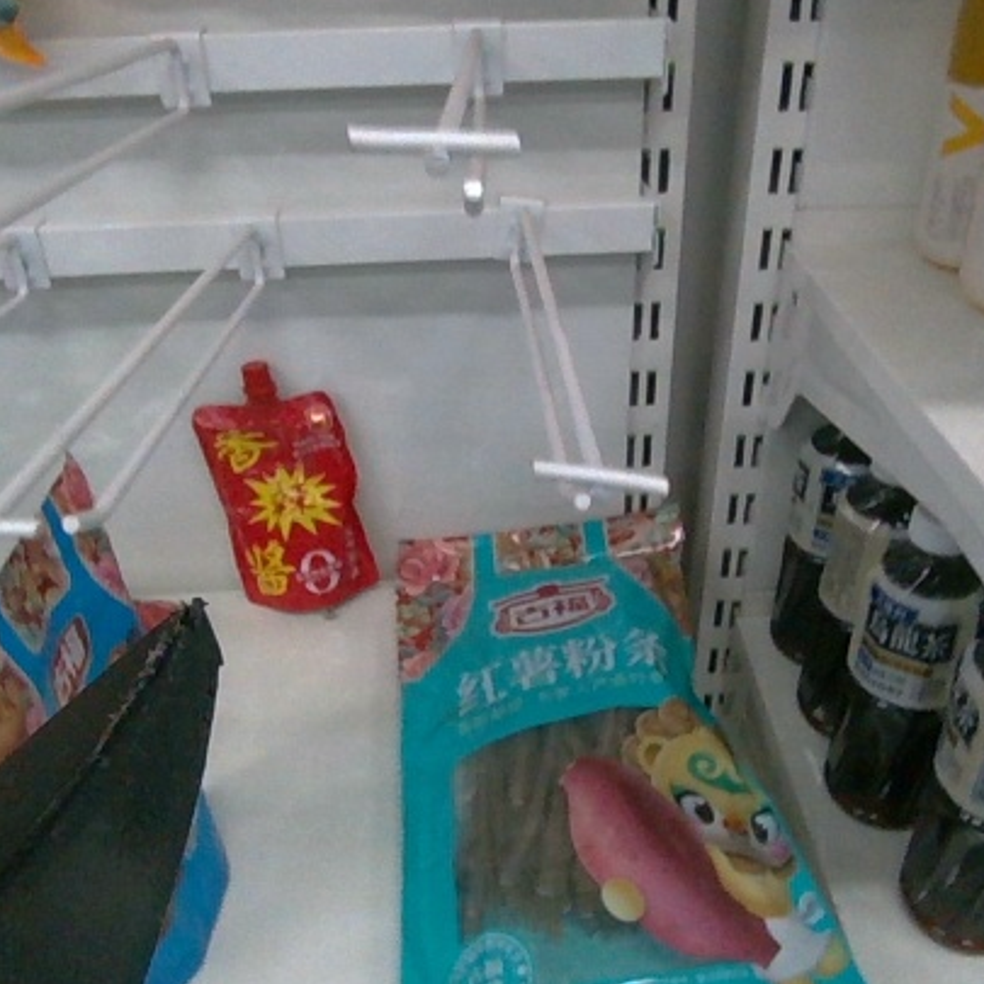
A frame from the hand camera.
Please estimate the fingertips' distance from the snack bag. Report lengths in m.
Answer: 0.405m
